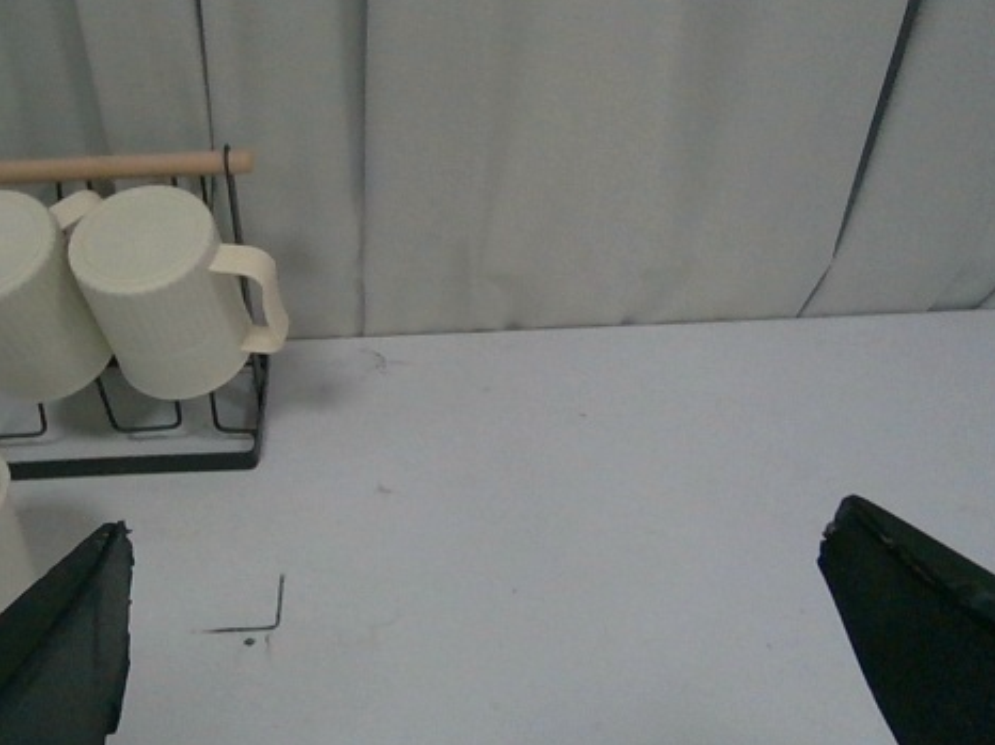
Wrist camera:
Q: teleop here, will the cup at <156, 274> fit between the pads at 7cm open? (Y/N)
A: N
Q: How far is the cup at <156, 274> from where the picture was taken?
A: approx. 417mm
